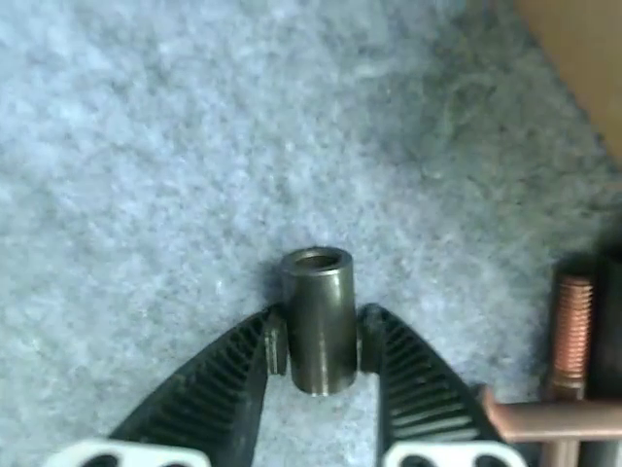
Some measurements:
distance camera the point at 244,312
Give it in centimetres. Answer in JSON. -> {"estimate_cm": 12}
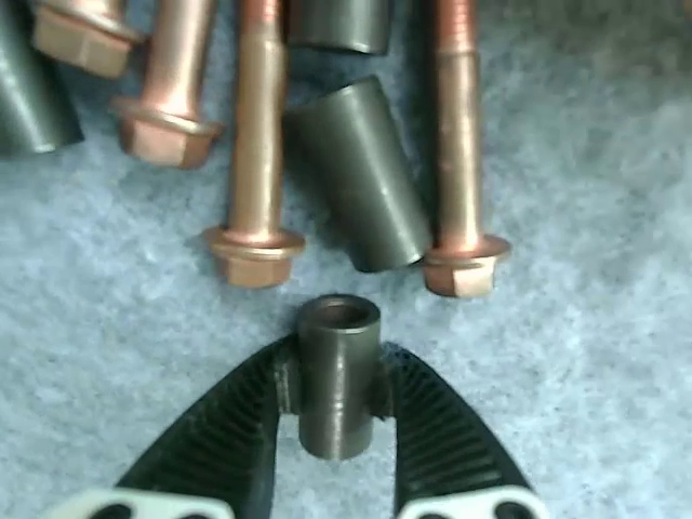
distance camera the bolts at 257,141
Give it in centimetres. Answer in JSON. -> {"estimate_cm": 8}
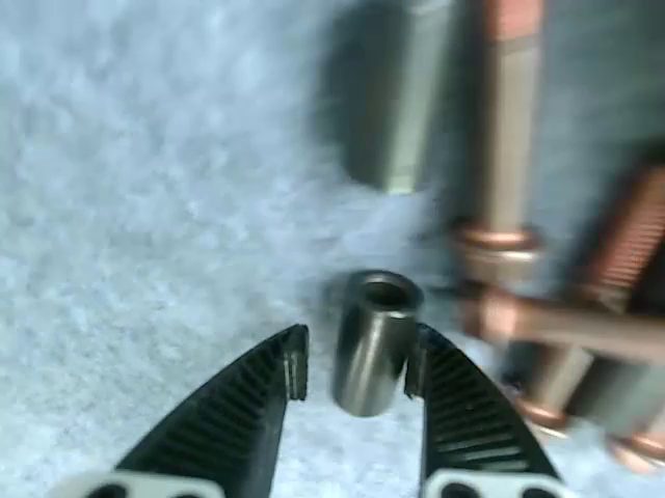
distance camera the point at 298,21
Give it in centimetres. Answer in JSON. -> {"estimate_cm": 9}
